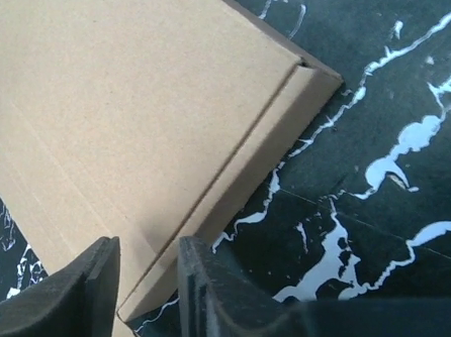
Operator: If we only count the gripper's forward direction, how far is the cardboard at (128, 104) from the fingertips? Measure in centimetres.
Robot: Something like 5.2 cm.
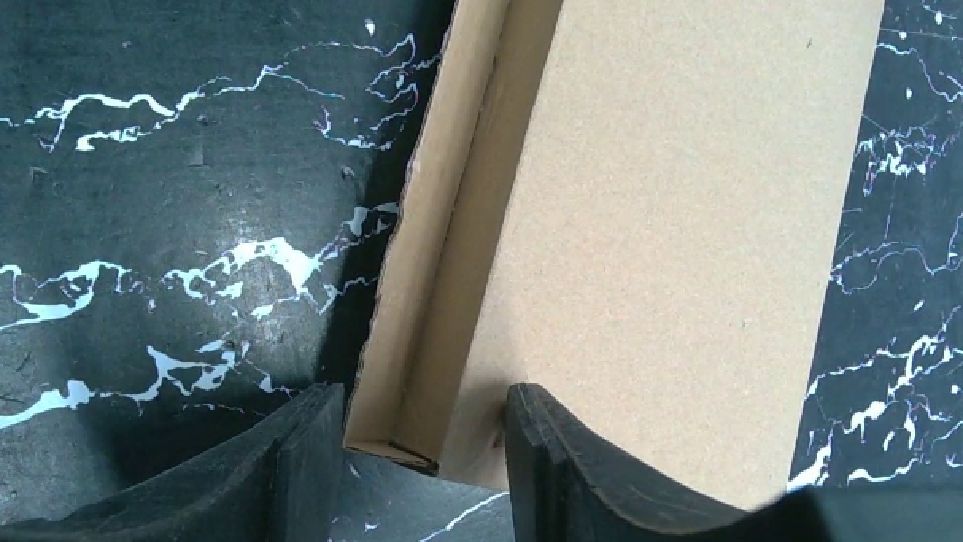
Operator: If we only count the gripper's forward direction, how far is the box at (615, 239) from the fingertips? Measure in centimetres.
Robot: Something like 3.9 cm.
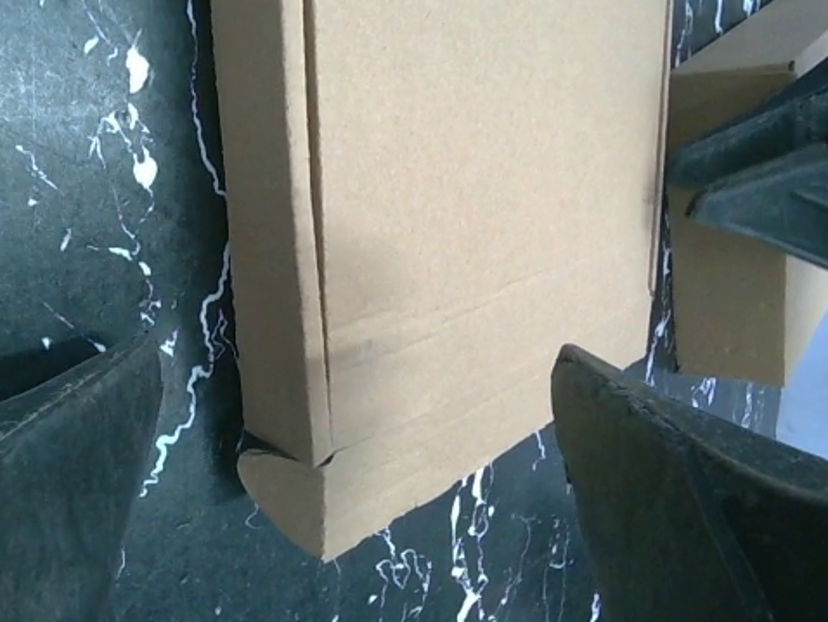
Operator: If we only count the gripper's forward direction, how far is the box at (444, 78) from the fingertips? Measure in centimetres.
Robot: Something like 6.7 cm.
